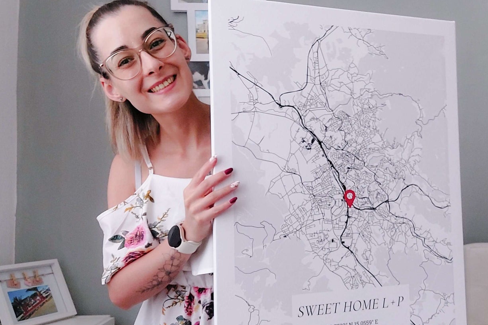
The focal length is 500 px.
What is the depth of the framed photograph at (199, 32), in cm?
173.0
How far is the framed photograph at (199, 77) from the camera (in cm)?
173.0
